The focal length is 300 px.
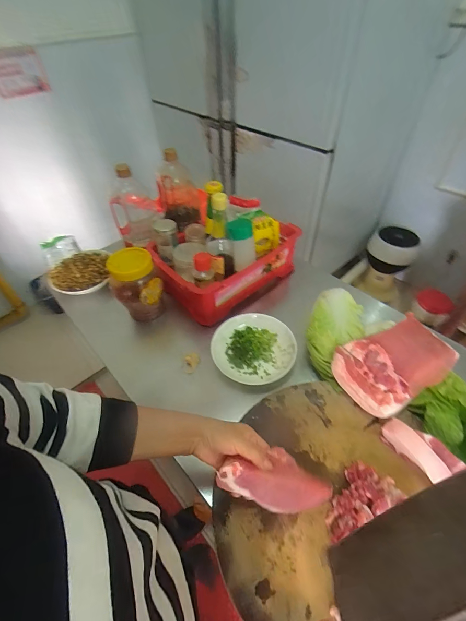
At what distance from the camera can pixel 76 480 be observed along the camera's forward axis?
0.698ft

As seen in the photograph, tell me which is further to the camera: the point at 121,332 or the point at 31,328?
the point at 31,328

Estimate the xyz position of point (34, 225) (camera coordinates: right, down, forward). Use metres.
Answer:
(-1.045, -0.449, 1.553)

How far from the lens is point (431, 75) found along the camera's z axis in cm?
130.7

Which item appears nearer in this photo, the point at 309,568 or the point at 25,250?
the point at 309,568

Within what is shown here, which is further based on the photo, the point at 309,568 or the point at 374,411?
the point at 374,411

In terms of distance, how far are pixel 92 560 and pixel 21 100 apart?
5.066 feet

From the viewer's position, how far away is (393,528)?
0.287m

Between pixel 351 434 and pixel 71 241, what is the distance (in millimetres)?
1701

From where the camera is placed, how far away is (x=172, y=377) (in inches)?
25.30

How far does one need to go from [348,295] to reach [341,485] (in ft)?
1.239

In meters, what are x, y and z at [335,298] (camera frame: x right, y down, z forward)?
(0.230, -0.026, 0.661)

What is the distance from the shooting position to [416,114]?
1494 mm

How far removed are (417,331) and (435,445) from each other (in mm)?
180

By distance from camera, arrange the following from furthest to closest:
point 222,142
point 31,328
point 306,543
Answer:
point 31,328
point 222,142
point 306,543

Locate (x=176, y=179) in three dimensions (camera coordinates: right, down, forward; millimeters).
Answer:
(-140, -325, 735)

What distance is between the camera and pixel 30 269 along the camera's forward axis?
1.653 meters

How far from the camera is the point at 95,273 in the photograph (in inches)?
31.00

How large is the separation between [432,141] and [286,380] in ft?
5.366

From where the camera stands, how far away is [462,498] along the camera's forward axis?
0.268 m

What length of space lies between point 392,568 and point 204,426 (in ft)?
0.785

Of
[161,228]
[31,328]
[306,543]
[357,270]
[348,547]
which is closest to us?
[348,547]

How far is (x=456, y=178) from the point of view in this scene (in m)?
1.527
